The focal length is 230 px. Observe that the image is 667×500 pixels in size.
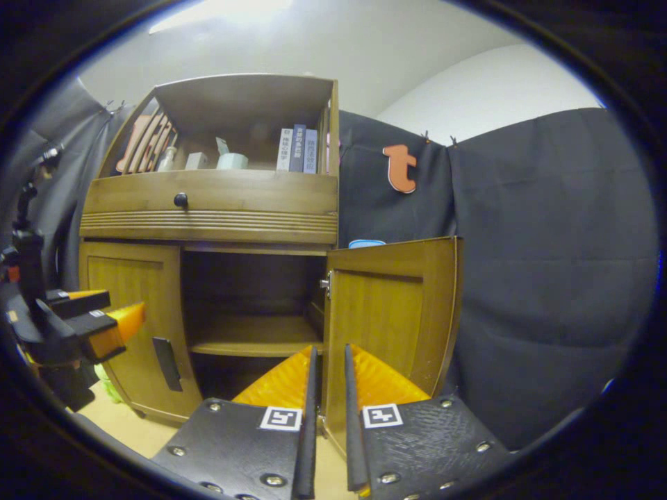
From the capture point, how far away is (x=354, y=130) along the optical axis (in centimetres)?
90.0

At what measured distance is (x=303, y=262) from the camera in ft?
2.190

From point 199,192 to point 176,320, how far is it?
241mm

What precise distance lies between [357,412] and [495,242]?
90.4 centimetres

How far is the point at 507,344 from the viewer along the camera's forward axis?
21.68 inches

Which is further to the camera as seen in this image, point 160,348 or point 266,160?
point 266,160

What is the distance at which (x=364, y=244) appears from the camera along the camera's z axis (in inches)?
28.76

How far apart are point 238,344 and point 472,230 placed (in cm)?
94.6

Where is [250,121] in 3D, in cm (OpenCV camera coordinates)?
(-29.3, -52.5, 64.3)

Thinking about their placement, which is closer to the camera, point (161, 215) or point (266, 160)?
point (161, 215)

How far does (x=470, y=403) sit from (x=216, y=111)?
156.4 cm

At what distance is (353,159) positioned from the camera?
0.842 metres

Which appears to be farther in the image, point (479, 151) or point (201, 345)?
point (479, 151)

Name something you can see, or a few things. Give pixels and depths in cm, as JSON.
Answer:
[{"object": "inner shelf", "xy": [253, 339], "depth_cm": 39.4}]

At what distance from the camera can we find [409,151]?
3.159 ft

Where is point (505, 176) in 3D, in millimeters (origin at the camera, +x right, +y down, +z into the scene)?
(732, -360, 698)

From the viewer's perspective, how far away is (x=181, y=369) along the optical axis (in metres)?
0.273

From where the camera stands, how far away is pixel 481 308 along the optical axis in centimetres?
69.5
